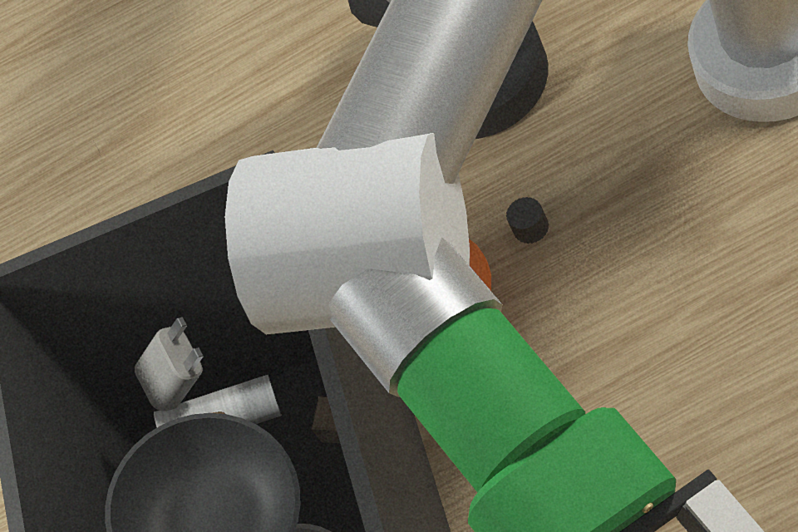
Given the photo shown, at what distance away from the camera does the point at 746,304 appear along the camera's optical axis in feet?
3.941

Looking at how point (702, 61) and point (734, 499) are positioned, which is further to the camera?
point (702, 61)

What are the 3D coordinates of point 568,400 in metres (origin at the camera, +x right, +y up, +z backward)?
(0.071, -0.056, -0.781)

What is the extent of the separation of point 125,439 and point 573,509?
0.572 m

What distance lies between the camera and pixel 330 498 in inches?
47.98

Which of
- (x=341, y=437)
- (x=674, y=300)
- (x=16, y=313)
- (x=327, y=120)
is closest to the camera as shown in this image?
(x=341, y=437)

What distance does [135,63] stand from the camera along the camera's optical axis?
146.2cm

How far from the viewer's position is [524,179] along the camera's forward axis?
130.0 cm

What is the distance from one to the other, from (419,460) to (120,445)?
0.213 meters

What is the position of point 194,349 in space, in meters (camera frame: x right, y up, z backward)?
(-0.120, -0.049, -1.099)

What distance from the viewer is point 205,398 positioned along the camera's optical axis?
1139mm

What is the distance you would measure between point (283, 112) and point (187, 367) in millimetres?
337

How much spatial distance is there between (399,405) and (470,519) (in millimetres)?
413

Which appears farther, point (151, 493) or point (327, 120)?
point (327, 120)

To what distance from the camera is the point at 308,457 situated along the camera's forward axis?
123.8 centimetres

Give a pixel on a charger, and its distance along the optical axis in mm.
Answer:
(169, 366), 1108 mm

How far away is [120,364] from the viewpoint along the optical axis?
1217 millimetres

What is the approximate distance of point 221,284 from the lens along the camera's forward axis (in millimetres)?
1174
